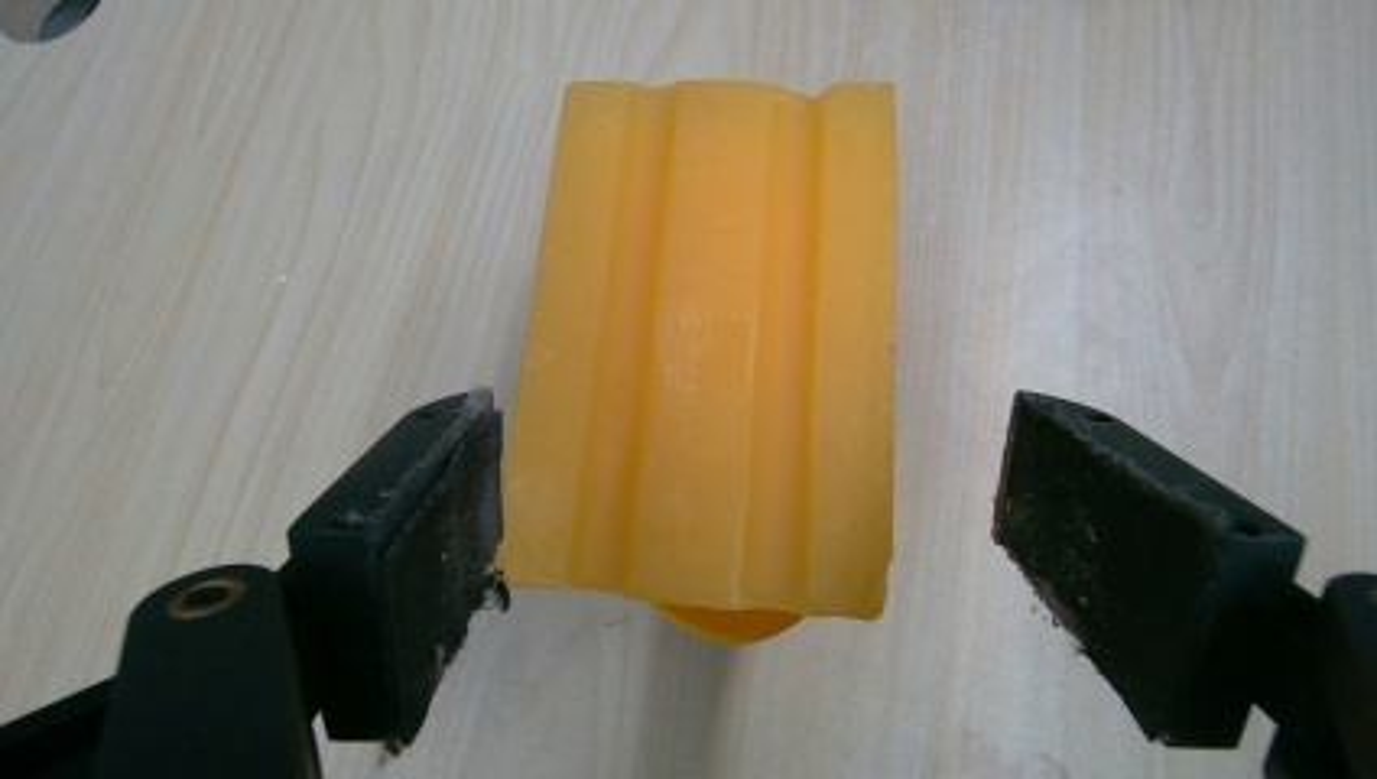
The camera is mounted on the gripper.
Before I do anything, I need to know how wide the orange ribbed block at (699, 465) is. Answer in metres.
0.068 m
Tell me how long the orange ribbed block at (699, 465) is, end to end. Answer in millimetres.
114 mm
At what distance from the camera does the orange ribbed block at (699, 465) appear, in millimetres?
125 mm
